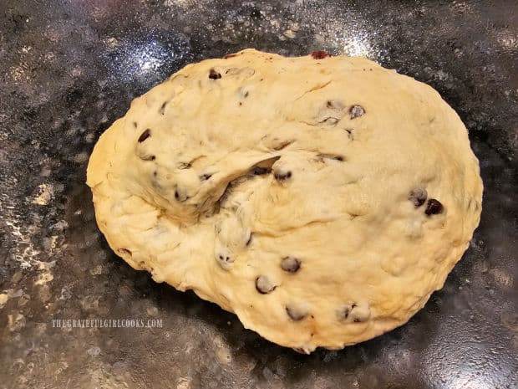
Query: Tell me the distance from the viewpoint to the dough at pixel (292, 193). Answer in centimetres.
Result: Around 36.6 cm
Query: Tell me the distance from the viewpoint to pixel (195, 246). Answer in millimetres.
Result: Around 403 mm
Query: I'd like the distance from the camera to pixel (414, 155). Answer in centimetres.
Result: Around 36.8 cm
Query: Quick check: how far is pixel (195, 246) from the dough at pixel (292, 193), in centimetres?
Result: Around 7.1 cm
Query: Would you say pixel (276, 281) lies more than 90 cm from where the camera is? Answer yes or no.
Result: No
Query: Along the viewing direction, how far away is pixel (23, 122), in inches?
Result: Around 18.9 in
